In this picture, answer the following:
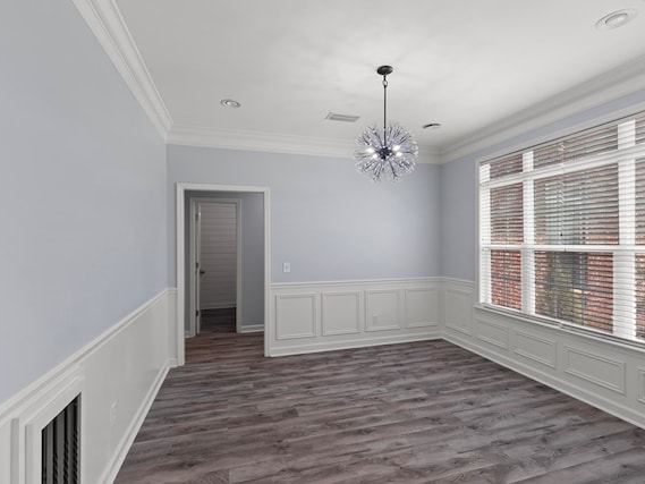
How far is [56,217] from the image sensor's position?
5.15 ft

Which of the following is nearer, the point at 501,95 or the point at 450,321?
the point at 501,95

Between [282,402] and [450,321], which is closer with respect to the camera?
[282,402]

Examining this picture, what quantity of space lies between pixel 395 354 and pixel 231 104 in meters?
3.39

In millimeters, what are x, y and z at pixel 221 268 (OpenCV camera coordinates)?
(-2079, 542, 7664)

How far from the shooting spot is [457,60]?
2656 millimetres

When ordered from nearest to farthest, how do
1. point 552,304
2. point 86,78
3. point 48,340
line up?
point 48,340
point 86,78
point 552,304

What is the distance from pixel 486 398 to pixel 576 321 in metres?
1.10

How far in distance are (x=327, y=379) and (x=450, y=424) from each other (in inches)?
53.3

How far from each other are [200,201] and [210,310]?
2.63m

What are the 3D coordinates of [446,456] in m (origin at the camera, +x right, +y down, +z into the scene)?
(0.81, 1.41, 2.37)

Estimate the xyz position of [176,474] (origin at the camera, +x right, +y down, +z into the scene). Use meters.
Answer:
(-0.88, 1.41, 2.25)

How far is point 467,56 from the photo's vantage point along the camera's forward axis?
102 inches

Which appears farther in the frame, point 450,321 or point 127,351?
point 450,321

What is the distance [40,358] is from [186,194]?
466 cm

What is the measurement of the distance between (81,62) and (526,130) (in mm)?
3860

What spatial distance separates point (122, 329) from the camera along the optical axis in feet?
7.94

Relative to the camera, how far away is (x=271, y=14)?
215 centimetres

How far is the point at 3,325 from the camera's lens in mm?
1214

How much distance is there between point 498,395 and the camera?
3.29 m

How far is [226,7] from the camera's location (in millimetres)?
2092

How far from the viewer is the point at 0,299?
1.20 meters

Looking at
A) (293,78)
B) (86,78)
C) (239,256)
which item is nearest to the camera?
(86,78)
